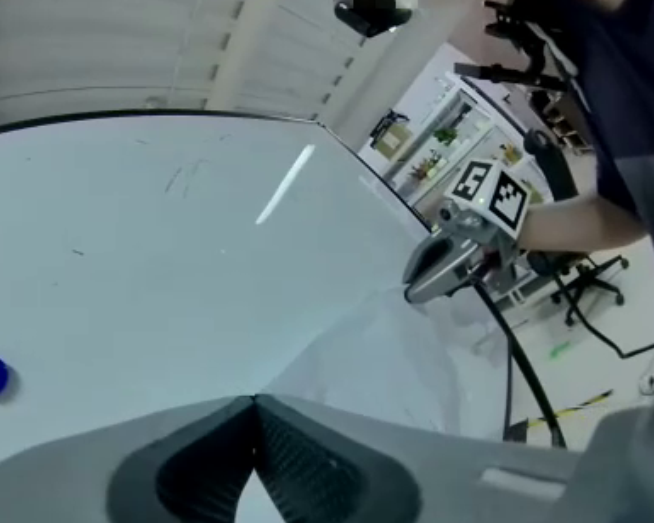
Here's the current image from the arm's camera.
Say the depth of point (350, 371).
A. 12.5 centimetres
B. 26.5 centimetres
B
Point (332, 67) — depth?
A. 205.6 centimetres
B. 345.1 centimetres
A
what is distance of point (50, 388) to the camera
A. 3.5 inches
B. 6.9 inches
A
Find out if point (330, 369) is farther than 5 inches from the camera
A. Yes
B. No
A
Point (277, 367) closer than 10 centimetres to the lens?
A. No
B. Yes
A
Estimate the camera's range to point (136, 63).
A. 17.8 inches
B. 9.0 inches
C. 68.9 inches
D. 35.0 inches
D
